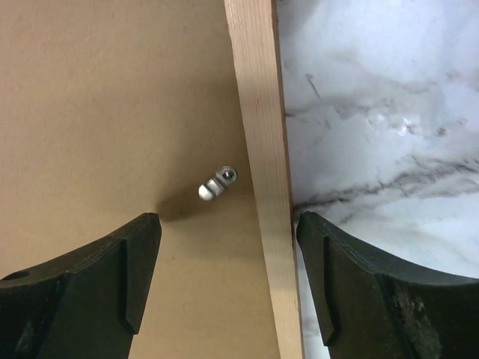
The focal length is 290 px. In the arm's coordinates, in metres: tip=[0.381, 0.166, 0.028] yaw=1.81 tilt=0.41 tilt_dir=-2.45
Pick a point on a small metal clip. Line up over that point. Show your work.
Small metal clip: pixel (208, 191)
Where the gripper would land: (231, 214)
Gap right in the image: about -0.011 m
Gap up in the image: about 0.014 m
Image right, in the arm's axes = (cos(yaw), sin(yaw)) = (cos(1.81), sin(1.81)) = (-0.237, 0.972)
Image up, in the arm's axes = (-sin(yaw), cos(yaw)) = (-0.972, -0.237)
Move = gap right * image right + gap up * image up = -0.011 * (-0.237, 0.972) + 0.014 * (-0.972, -0.237) = (-0.011, -0.014) m
Target = tip + move = (0.381, 0.166) + (-0.011, -0.014) = (0.370, 0.152) m
Length of the move = sqrt((-0.011)^2 + (-0.014)^2) = 0.018 m
Already lined up (within 0.02 m)? 0.018 < 0.02, so yes
